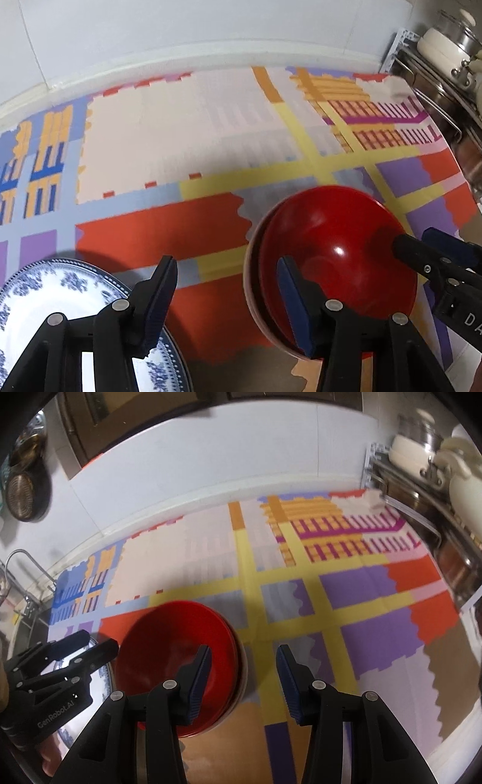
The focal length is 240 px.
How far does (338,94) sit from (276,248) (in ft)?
1.183

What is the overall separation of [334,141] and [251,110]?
12.5 cm

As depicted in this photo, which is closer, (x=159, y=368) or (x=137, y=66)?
(x=159, y=368)

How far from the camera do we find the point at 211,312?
7.10 inches

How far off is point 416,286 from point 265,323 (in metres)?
0.115

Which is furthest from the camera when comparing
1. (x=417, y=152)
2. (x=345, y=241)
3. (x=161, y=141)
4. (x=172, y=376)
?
(x=417, y=152)

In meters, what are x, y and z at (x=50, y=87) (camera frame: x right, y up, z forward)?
(-0.312, 0.185, 0.263)

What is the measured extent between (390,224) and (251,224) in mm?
131

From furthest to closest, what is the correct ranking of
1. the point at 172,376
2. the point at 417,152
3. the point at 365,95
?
the point at 365,95
the point at 417,152
the point at 172,376

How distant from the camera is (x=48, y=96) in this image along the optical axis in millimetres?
264

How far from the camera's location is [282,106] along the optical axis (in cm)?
33.5

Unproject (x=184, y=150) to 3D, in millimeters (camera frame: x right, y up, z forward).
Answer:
(-67, 54, 269)

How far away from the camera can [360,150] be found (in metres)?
0.309

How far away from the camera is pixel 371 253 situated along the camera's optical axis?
0.545 ft

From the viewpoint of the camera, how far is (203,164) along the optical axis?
262 mm

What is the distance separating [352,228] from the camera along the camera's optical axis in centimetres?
17.2

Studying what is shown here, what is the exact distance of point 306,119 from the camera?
0.327 m

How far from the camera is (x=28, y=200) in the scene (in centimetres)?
20.7

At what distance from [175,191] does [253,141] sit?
0.384ft

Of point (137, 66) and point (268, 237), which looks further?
point (137, 66)

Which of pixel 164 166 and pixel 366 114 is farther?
pixel 366 114

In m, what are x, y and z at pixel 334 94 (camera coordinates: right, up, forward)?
(0.176, 0.189, 0.382)

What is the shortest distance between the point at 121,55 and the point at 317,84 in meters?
0.344
